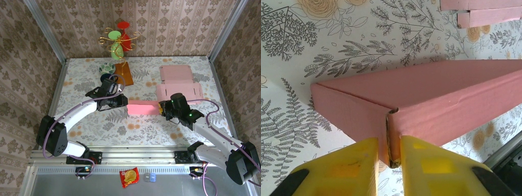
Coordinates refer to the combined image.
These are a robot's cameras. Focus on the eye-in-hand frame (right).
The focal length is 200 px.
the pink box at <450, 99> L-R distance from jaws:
Right by 3 cm.
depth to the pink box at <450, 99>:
11 cm.
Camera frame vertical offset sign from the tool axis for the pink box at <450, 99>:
Up.
